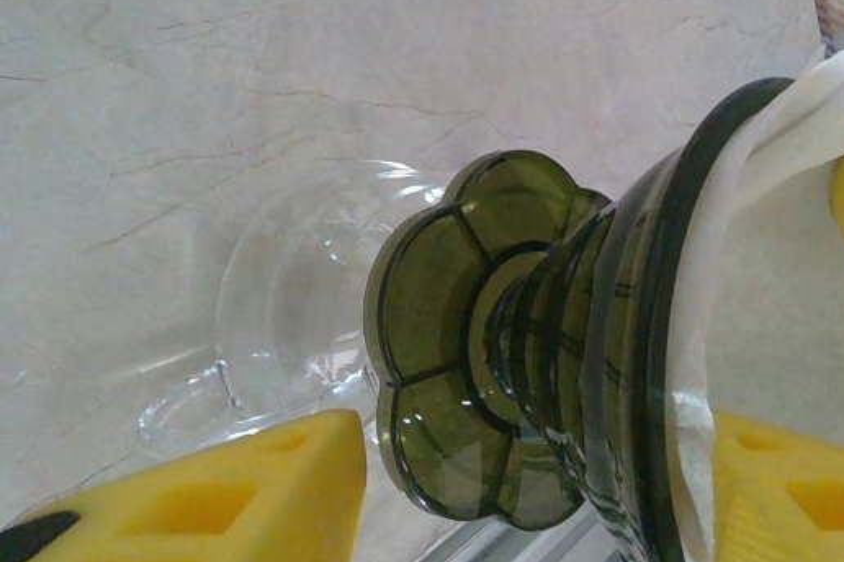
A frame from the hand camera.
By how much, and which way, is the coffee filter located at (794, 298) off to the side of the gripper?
right by 2.3 inches
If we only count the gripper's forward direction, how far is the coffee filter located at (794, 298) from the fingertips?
approx. 1.7 inches
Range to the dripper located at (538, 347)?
approx. 5.0 inches
